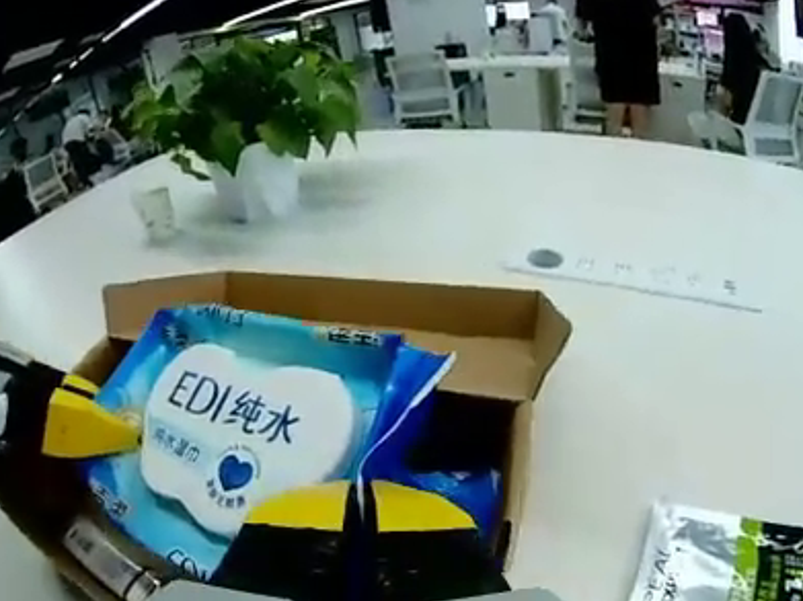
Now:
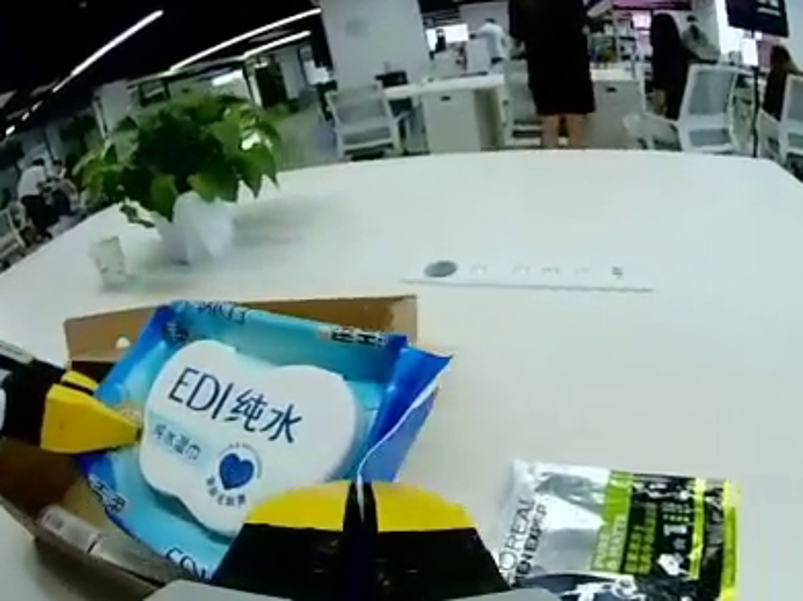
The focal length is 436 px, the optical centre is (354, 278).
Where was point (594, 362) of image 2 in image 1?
[721, 388]
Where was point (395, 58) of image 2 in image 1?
[456, 30]
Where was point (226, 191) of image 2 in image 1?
[297, 146]
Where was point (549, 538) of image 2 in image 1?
[685, 595]
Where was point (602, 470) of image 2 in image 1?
[734, 517]
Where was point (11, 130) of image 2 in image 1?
[57, 78]
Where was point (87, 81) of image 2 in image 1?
[137, 32]
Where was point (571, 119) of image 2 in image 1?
[636, 110]
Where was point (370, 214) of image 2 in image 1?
[454, 186]
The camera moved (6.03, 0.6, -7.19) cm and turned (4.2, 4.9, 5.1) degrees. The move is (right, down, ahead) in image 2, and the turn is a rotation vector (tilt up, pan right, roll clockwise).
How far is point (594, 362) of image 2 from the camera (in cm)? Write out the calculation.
In image 1: (721, 388)
Lens distortion: too large to triangulate
Depth ≈ 32.2 cm
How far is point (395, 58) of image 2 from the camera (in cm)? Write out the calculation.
In image 1: (456, 30)
Lens distortion: too large to triangulate
Depth ≈ 501.7 cm
